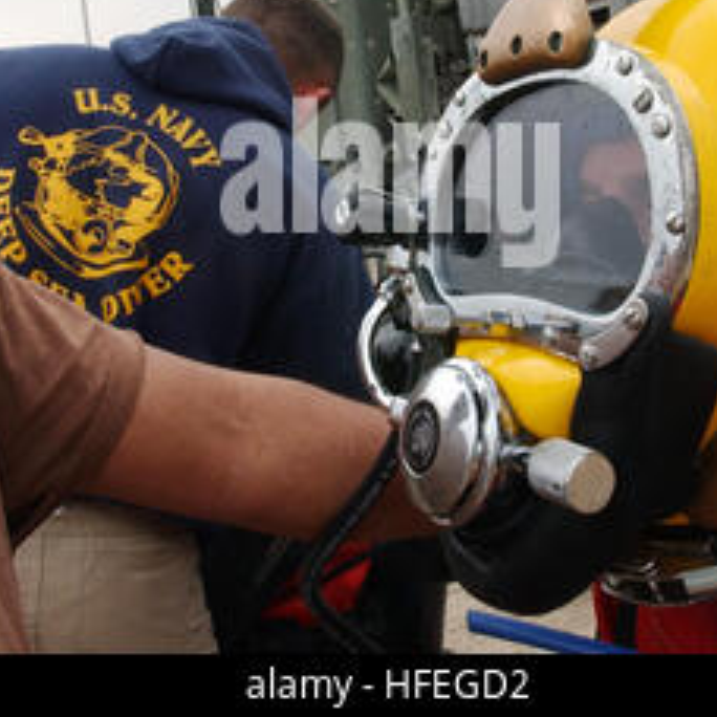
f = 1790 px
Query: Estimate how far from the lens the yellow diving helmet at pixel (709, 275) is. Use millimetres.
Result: approximately 1067 millimetres
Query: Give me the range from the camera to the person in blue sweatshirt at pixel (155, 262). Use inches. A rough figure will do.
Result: approximately 74 inches
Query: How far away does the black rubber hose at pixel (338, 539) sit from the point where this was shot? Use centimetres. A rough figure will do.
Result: approximately 125 centimetres
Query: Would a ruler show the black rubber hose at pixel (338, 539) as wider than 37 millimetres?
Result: no
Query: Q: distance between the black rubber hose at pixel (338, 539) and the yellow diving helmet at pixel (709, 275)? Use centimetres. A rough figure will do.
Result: approximately 35 centimetres
